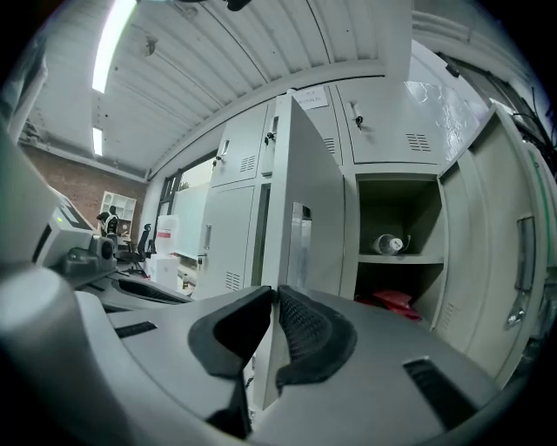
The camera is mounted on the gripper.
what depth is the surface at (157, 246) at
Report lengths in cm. Roughly 126.7cm.
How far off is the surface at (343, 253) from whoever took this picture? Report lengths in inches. It's roughly 11.5in from the lens.
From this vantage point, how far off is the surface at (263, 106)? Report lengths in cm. Approximately 53.7cm.
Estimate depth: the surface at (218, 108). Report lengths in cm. Looks like 146.8cm.
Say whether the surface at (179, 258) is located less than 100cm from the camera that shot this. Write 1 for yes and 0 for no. 0
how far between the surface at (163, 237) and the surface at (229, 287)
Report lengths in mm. Approximately 1459mm.
